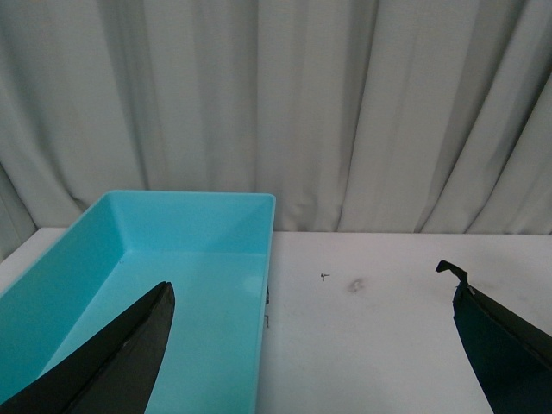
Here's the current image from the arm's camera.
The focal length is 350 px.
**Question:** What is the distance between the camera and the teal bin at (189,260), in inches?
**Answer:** 20.0 in

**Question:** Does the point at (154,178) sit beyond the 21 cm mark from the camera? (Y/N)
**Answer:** Y

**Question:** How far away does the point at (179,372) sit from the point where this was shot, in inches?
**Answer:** 13.9 in

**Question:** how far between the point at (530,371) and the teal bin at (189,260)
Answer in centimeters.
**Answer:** 47.2 cm

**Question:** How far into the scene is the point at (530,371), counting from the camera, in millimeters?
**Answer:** 73 mm

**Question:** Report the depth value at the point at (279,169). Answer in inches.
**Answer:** 19.6 in

